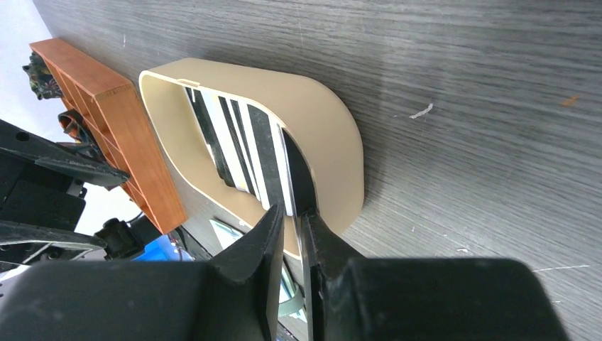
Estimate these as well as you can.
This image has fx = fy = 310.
In terms of distance from the camera, does the spot at [417, 23] exceed the spot at [317, 266]?
Answer: yes
I want the one farther from the camera, the spot at [130, 245] or the spot at [336, 195].
Answer: spot at [130, 245]
Find the distance between the spot at [330, 195] and the camera. (Unit: inches) Leave out the unit.
Answer: 5.7
Is it more than 30 inches from the camera to the spot at [131, 84]?
Answer: no
Work out how far the spot at [534, 251] is from the camera's viewpoint. (Unit: inches) Leave out the unit.
Answer: 4.9
If you measured straight from the spot at [534, 251] to the spot at [336, 195] with a ruler, what would you get? (Unit: inches) Leave out the unit.
Answer: 3.3
how far between the spot at [330, 195] and the spot at [417, 23]
(Unit: inches) Leave out the unit.
Answer: 3.1
